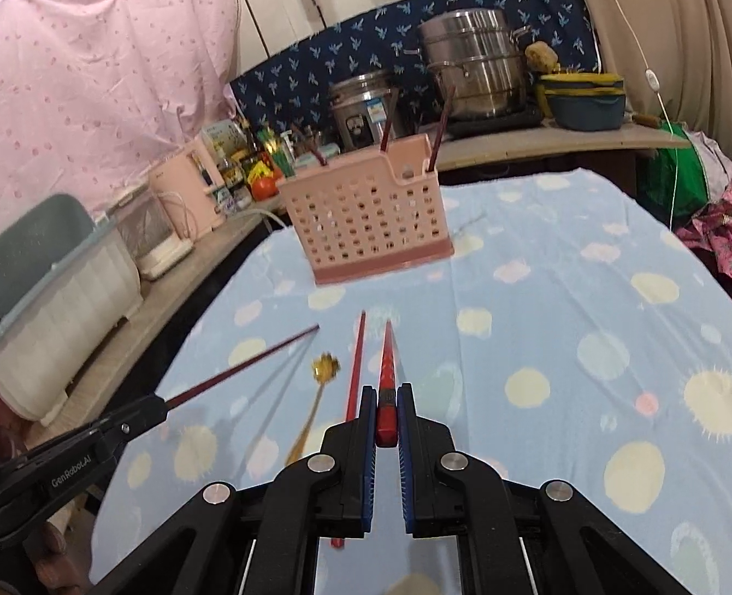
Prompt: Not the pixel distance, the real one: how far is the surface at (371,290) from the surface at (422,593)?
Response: I get 31 centimetres.

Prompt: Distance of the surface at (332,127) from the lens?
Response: Roughly 126 centimetres from the viewpoint.

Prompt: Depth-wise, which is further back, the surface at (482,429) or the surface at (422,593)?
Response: It's the surface at (482,429).

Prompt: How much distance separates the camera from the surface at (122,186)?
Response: I'd say 76 centimetres.

